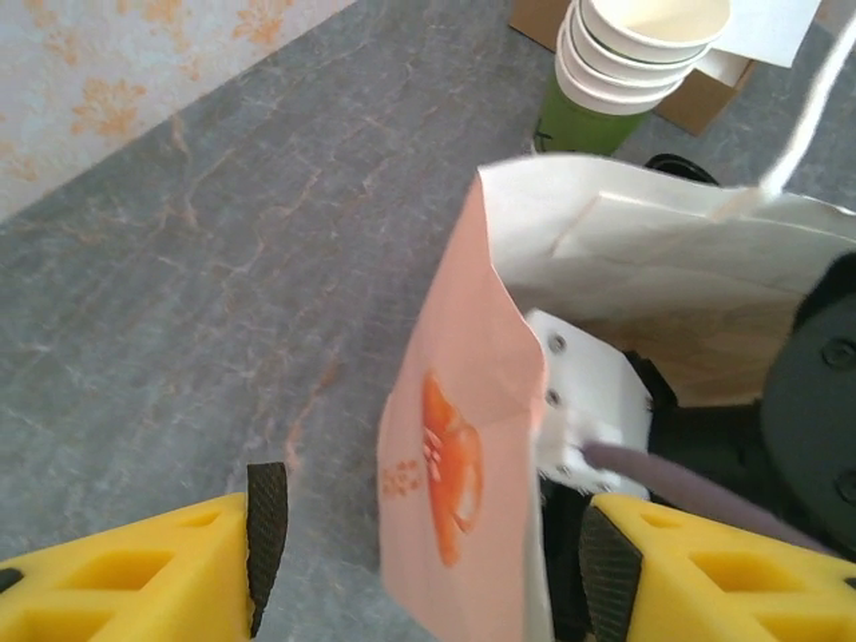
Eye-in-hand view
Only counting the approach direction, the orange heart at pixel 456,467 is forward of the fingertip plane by 5.9 cm.
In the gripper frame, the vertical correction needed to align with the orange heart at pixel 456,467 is 4.0 cm down.
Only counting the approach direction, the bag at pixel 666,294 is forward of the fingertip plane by 12.5 cm.
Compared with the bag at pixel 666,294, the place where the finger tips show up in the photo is lower.
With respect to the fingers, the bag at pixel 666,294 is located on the right.
